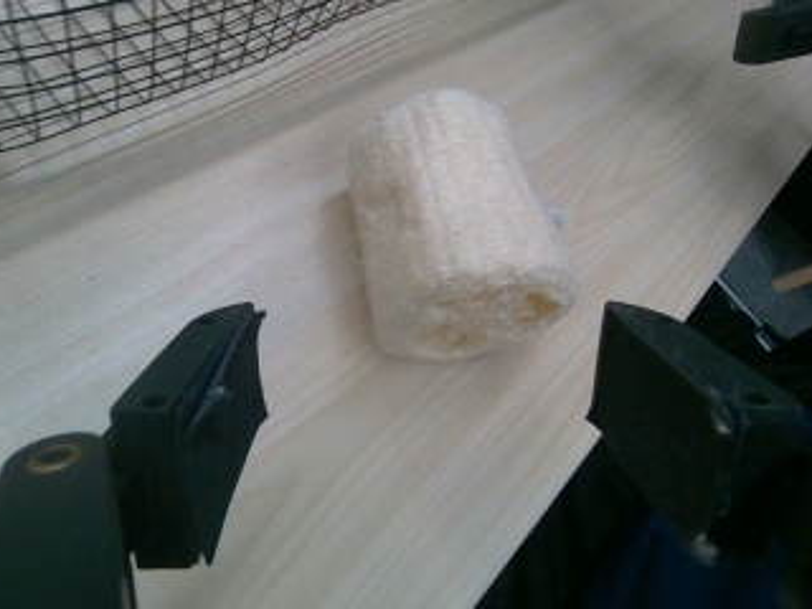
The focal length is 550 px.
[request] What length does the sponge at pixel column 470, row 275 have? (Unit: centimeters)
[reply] It's about 9 cm long.
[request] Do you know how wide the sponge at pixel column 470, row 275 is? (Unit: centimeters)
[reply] Around 6 cm across.
